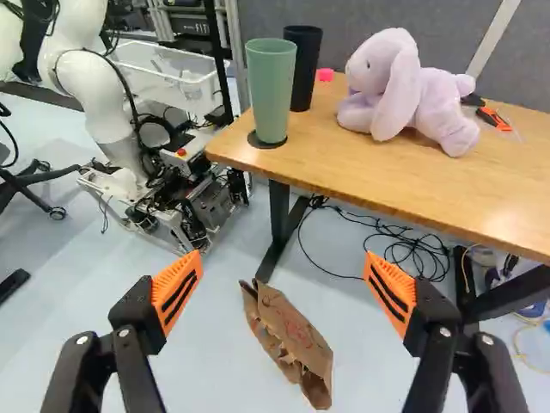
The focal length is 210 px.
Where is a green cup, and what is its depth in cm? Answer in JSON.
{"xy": [270, 56], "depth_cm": 31.6}
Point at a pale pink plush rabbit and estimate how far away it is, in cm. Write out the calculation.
Pixel: (396, 94)
Edge pixels: (346, 75), (459, 99)
Size in pixels = sqrt((459 - 346)**2 + (99 - 75)**2) = 116 px
Actual size ~ 22.5 cm
Depth = focal length * actual size / size in pixels = 210 * 22.5 / 116 = 40.7 cm
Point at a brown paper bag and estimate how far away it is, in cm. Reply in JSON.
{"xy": [301, 352], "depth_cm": 57.4}
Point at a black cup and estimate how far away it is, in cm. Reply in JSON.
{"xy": [306, 36], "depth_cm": 40.9}
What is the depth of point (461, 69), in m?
0.611
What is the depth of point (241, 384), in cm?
73.7
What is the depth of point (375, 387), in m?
0.732
